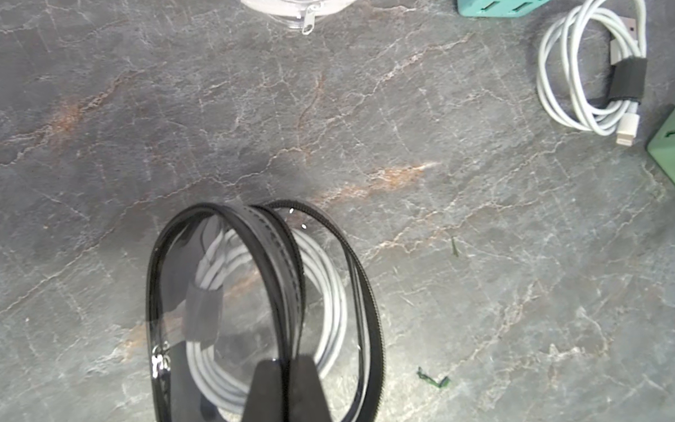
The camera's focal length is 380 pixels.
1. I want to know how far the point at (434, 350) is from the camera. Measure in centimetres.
About 21.5 centimetres from the camera.
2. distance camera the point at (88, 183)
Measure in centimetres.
16.2 centimetres or so.
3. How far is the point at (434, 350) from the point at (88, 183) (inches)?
Straight line: 7.5 inches.
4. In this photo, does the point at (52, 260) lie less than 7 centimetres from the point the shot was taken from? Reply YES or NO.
NO.
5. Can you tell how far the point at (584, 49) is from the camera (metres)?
Maybe 0.238 metres.
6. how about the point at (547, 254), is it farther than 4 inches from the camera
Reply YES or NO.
YES.
